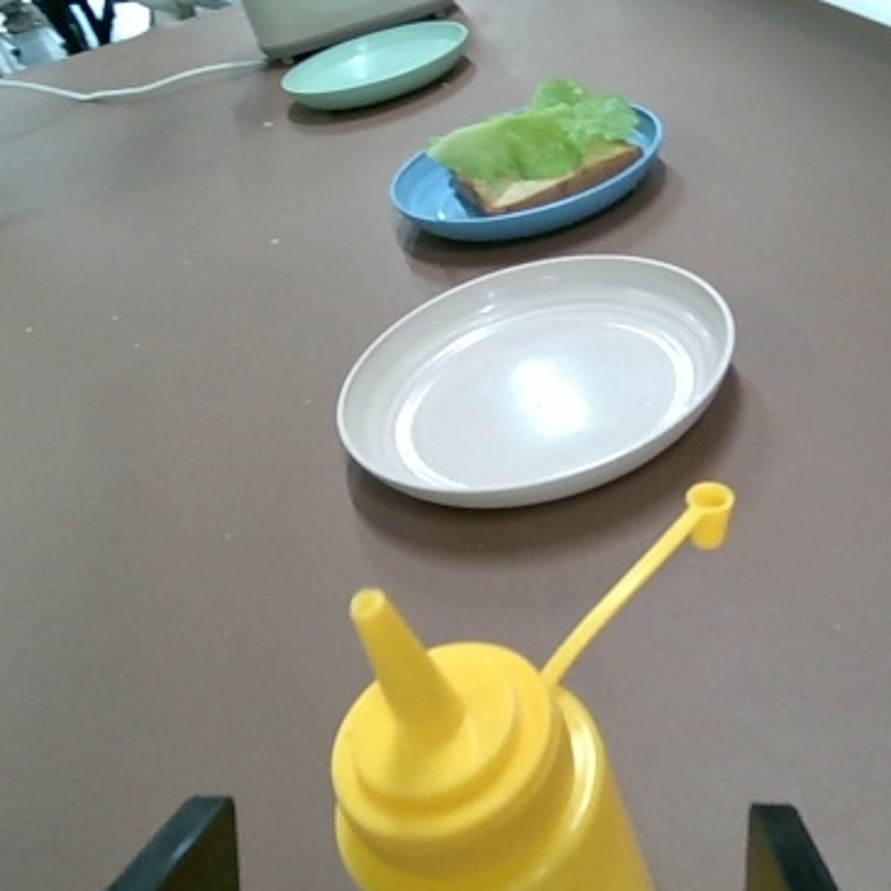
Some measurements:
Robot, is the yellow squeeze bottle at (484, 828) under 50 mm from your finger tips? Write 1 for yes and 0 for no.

1

